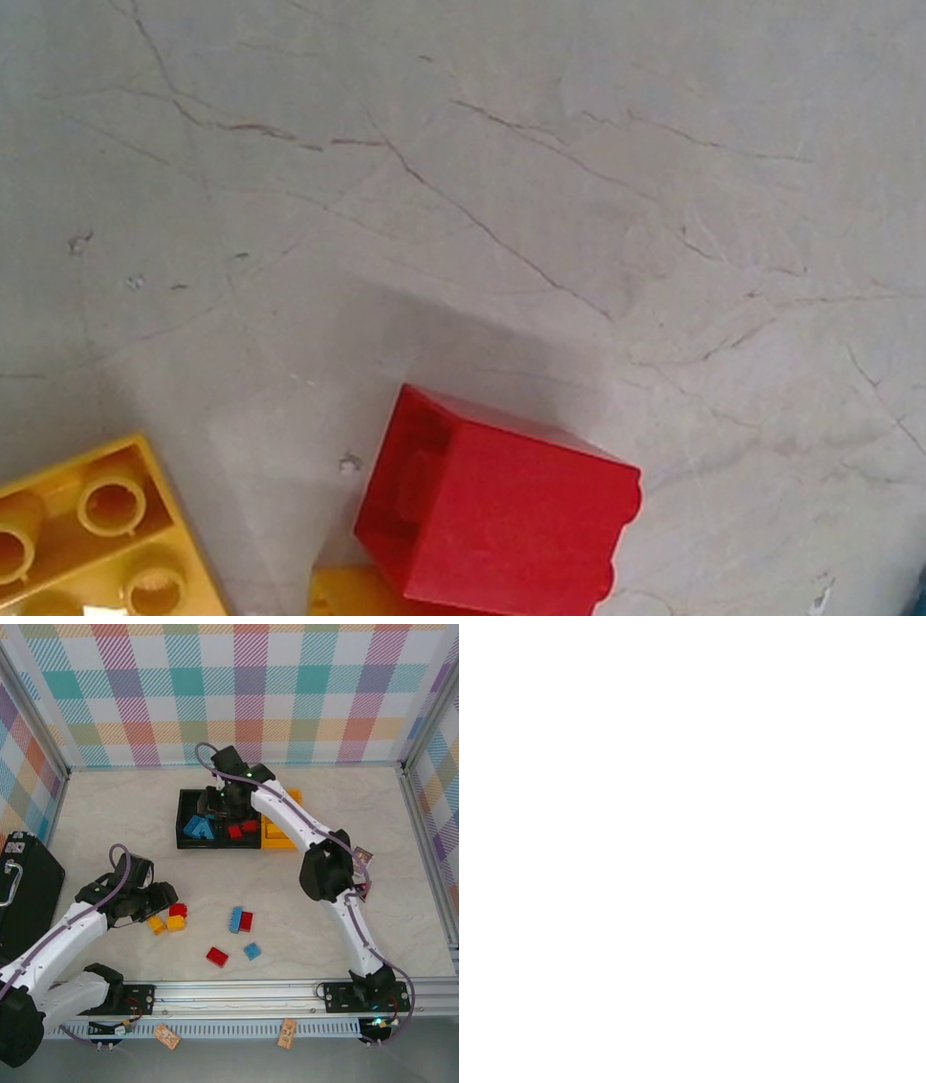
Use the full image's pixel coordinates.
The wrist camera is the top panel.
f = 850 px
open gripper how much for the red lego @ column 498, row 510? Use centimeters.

3.2 centimeters

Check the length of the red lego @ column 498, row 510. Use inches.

1.9 inches

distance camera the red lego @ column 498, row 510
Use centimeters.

14.3 centimeters

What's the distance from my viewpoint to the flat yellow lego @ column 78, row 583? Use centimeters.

12.8 centimeters

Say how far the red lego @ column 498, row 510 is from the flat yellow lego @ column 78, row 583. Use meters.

0.066 meters

